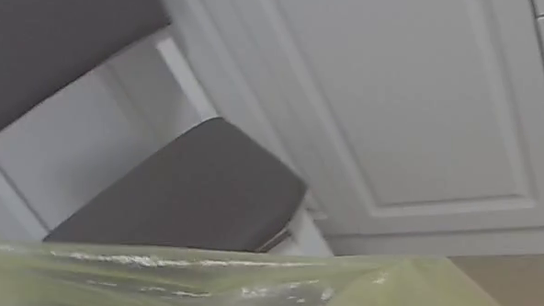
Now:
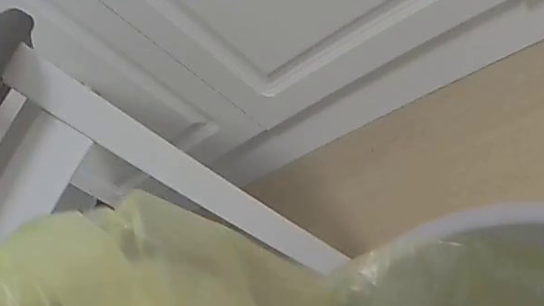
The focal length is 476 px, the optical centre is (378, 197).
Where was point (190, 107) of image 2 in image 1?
[314, 197]
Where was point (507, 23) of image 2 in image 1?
out of view
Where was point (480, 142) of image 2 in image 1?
out of view
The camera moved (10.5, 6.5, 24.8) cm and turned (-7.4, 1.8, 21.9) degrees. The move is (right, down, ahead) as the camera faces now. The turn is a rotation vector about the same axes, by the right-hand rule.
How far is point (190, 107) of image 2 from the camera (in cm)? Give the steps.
Match in image 1: (314, 197)
Lens distortion: too large to triangulate
Depth by eye ~ 64.5 cm
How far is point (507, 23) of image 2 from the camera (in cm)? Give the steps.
Match in image 1: out of view, so can't triangulate
Depth by eye ~ 54.3 cm
